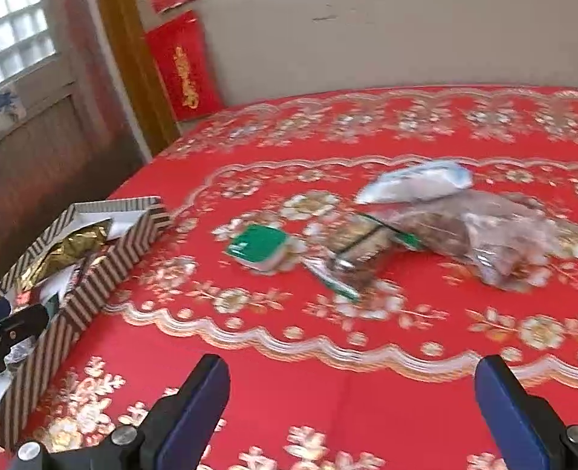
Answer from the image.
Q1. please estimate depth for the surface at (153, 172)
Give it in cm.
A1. 61.7

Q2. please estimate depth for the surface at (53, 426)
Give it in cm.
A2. 23.9

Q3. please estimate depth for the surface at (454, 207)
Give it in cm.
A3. 24.8

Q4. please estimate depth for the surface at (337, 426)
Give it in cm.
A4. 18.9

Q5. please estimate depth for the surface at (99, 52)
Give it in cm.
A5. 73.4

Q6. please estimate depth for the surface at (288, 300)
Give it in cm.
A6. 28.3

